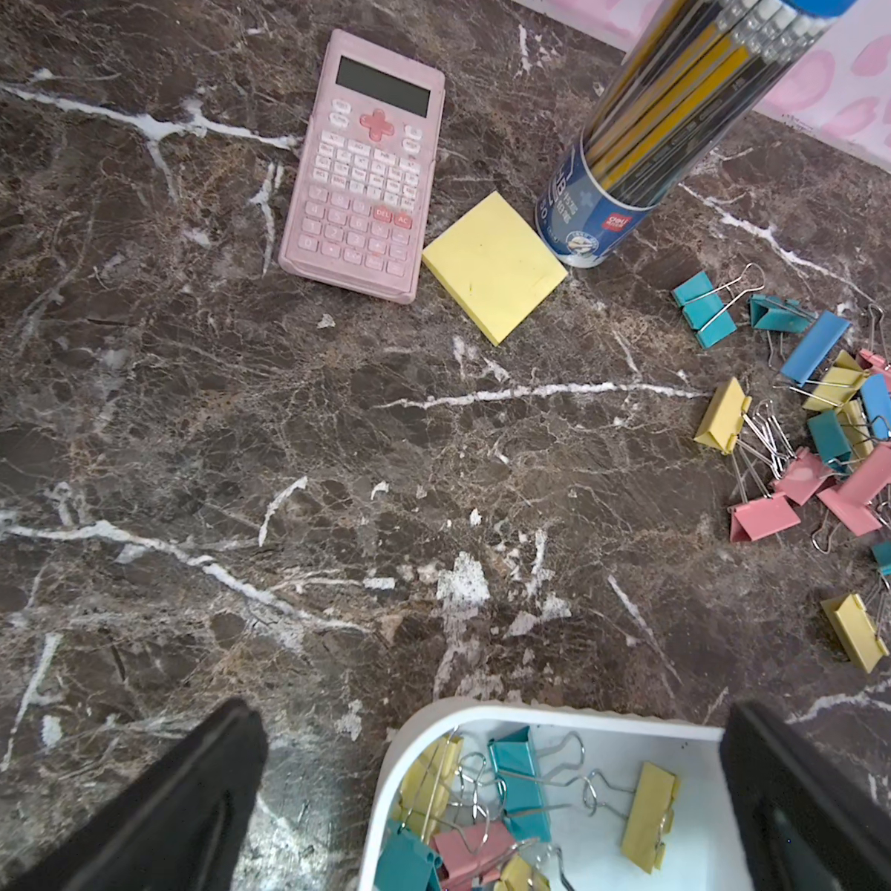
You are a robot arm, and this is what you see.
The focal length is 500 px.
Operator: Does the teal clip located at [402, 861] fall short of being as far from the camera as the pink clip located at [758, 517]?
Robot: Yes.
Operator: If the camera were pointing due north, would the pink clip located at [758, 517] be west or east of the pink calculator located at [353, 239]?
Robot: East.
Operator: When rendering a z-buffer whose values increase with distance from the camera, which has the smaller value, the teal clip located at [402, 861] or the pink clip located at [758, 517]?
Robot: The teal clip.
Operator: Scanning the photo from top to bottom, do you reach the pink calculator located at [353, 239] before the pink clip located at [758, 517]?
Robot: Yes.
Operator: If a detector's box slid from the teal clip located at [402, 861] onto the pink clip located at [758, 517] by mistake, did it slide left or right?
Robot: Right.
